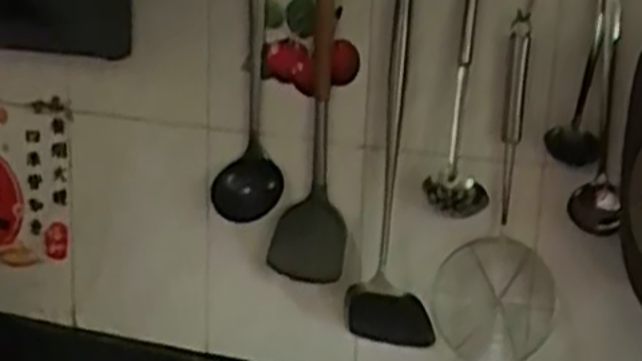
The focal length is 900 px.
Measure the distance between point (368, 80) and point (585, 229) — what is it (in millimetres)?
292

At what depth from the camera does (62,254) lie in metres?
1.251

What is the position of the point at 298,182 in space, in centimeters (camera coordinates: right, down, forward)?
(-2.7, 0.2, 109.4)

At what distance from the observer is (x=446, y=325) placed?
99.0 cm

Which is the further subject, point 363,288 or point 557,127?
point 363,288

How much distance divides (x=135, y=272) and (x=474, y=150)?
513mm

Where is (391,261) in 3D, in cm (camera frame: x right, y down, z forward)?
(7.9, 9.1, 100.8)

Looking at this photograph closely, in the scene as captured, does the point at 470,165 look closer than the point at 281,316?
Yes

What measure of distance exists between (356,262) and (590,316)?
10.63 inches

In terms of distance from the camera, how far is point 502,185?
37.96 inches

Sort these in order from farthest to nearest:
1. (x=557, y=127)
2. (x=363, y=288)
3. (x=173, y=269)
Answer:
(x=173, y=269)
(x=363, y=288)
(x=557, y=127)

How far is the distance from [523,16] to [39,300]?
0.784 meters

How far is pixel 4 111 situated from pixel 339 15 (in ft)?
1.687

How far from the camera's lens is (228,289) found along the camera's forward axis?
1137mm

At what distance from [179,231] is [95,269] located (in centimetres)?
12.2

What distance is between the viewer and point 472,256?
0.997m

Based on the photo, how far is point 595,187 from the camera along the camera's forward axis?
920 mm

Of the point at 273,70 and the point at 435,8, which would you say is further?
the point at 273,70

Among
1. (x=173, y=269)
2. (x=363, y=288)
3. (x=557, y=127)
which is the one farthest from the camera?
(x=173, y=269)

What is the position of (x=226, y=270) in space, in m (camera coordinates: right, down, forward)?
(-0.118, 0.113, 1.131)

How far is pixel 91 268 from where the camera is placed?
4.031 ft

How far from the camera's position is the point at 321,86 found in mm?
1042

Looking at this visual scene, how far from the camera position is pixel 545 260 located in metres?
0.986
